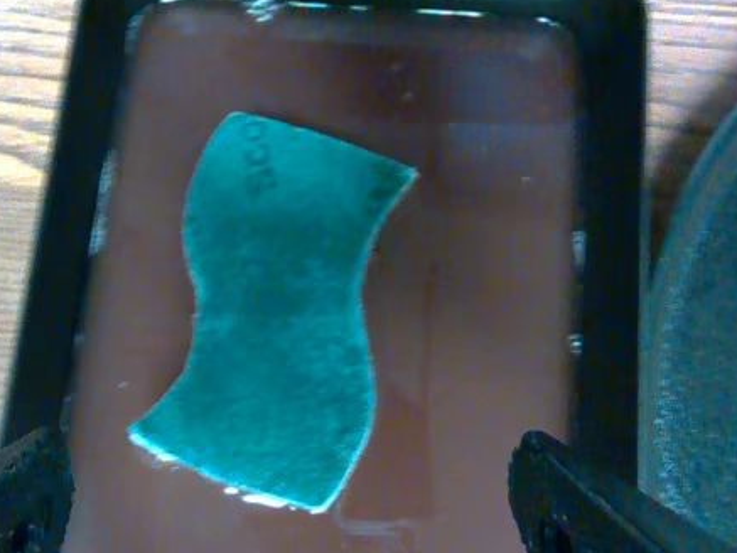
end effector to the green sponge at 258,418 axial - 61mm.
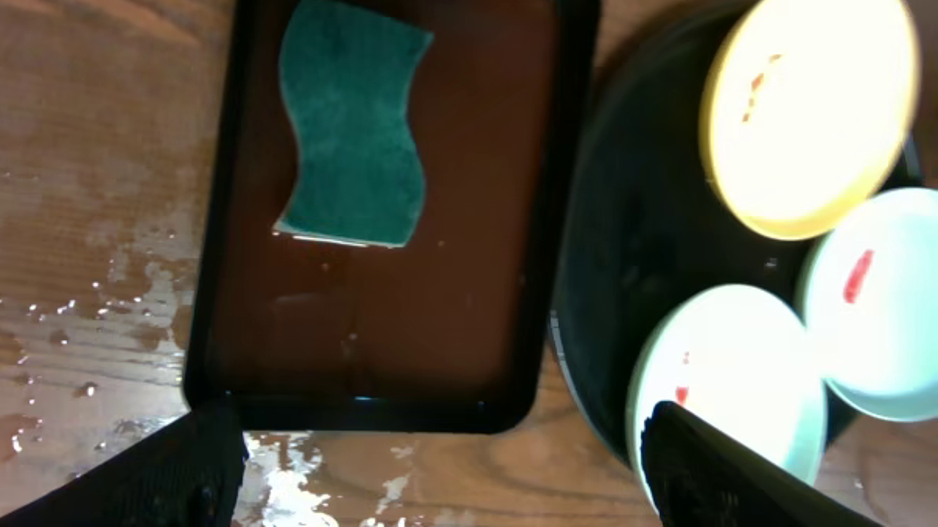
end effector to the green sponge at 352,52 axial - 194mm.
